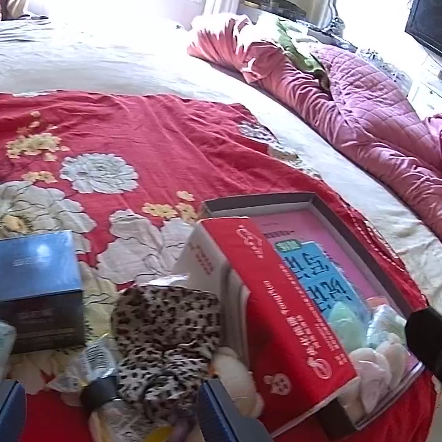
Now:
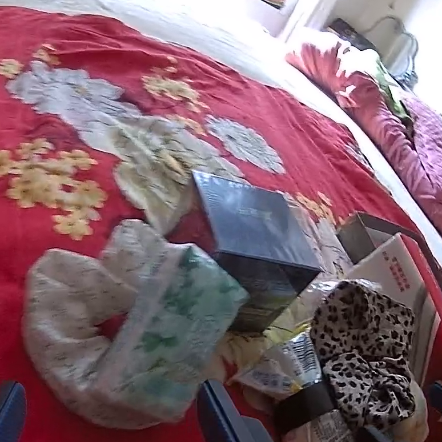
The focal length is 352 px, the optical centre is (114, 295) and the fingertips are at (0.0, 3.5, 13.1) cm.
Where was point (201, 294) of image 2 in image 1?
out of view
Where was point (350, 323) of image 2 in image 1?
[146, 320]
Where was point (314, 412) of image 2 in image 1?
[98, 403]
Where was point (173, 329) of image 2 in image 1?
out of view
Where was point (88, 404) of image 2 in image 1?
out of view
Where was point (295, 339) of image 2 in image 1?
[93, 345]
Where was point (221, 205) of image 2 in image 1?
out of view
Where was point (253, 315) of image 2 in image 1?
[61, 334]
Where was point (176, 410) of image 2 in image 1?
out of view
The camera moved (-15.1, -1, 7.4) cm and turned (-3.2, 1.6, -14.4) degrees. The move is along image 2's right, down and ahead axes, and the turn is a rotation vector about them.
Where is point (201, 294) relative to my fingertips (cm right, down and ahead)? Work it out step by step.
Match in image 1: out of view, so can't triangulate
Depth by eye ≈ 14.8 cm
Right of the camera = (x - centre x) * depth / focal length = (201 - 114) * 14.8 / 352 = 3.7 cm
Down from the camera = (y - centre y) * depth / focal length = (294 - 295) * 14.8 / 352 = 0.0 cm
From the fingertips = (right, down, depth) - fingertips = (3.7, 0.0, 14.8) - (0.0, 3.5, 13.1) = (3.7, -3.5, 1.7) cm
Would the fingertips close on that exact spot? no
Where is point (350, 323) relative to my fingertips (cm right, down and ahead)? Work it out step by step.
Match in image 1: (146, 320)
Lens distortion: too large to triangulate
Depth by eye ≈ 20.2 cm
Right of the camera ≈ 16.3 cm
Down from the camera ≈ 1.9 cm
From the fingertips = (right, down, depth) - fingertips = (16.3, 1.9, 20.2) - (0.0, 3.5, 13.1) = (16.3, -1.6, 7.1) cm
Would the fingertips close on that exact spot? no
